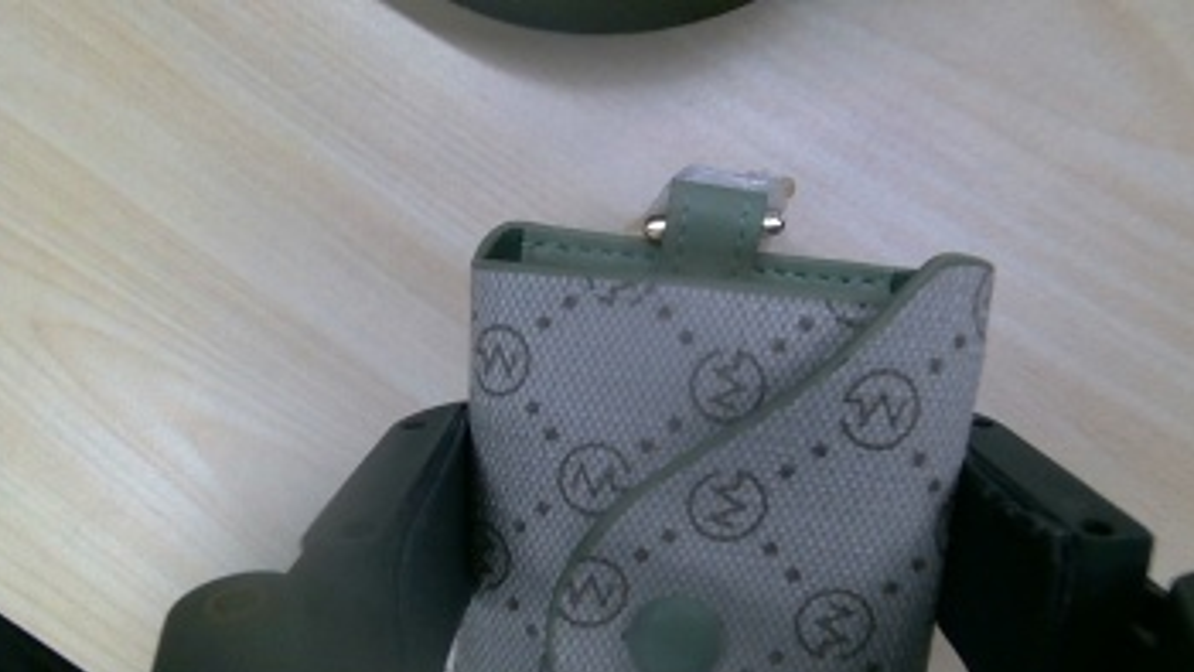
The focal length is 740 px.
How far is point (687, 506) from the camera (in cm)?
7.9
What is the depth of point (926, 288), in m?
0.07
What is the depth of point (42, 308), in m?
0.17
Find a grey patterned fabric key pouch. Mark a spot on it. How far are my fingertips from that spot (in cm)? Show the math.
Where the fingertips would meet: pixel (678, 452), depth ~ 11.2 cm
Grey patterned fabric key pouch: pixel (724, 387), depth ~ 7.9 cm
Forward = object depth - fingertip depth = 7.9 - 11.2 = -3.3 cm
Right of the fingertips ~ 0.2 cm
Down from the fingertips ~ -0.9 cm
Distance = sqrt(forward**2 + right**2 + down**2) = sqrt((-3.3)**2 + 0.2**2 + (-0.9)**2) = 3.4 cm
